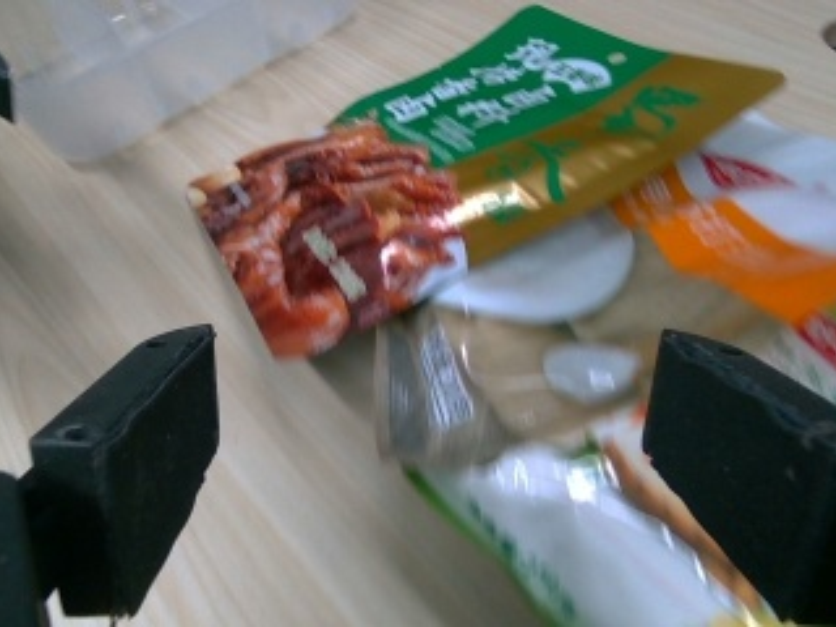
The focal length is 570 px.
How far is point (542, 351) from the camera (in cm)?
17.3
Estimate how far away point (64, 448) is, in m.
0.061
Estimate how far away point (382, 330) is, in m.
0.193
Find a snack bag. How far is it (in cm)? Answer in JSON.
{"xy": [474, 155], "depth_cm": 24.1}
